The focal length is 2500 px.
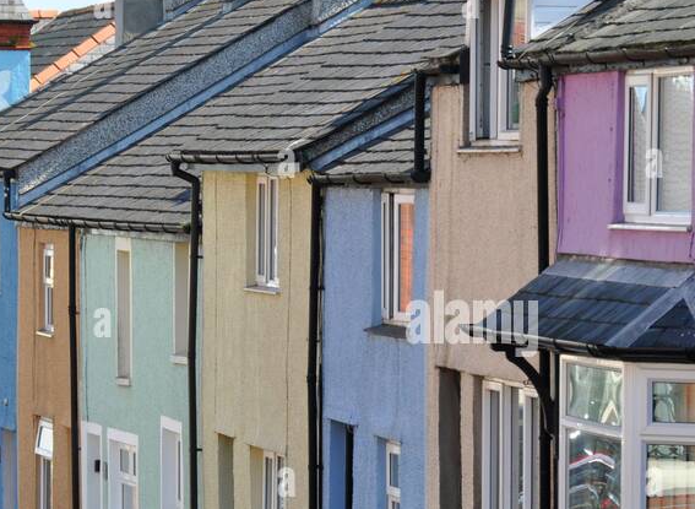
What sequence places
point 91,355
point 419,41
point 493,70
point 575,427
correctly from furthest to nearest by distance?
point 91,355
point 419,41
point 493,70
point 575,427

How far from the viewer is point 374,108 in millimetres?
25579

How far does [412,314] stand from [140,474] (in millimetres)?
10076

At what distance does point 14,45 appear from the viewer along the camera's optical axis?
53.1 metres

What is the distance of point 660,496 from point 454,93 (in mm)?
5941

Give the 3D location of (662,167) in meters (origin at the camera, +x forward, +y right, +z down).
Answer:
(17.31, 2.18, -0.60)

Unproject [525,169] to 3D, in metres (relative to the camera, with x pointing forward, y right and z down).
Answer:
(19.59, 1.39, -0.66)

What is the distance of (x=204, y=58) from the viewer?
35.8m

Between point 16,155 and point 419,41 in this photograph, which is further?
point 16,155

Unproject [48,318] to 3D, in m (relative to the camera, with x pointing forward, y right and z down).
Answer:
(36.10, -4.28, 0.92)

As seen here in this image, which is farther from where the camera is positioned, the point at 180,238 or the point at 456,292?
the point at 180,238

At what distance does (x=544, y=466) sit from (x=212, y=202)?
10.8 m

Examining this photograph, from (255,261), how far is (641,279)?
427 inches

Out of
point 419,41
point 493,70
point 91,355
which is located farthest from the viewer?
point 91,355

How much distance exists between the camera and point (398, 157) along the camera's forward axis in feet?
77.3

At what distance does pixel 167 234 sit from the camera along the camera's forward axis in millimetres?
29833

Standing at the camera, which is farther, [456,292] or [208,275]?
[208,275]

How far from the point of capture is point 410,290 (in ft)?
76.6

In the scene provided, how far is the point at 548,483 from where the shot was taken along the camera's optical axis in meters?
18.6

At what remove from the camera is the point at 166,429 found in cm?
3063

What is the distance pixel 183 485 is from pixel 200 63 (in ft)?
26.3

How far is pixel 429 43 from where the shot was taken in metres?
27.1

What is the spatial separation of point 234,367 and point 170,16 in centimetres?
1663
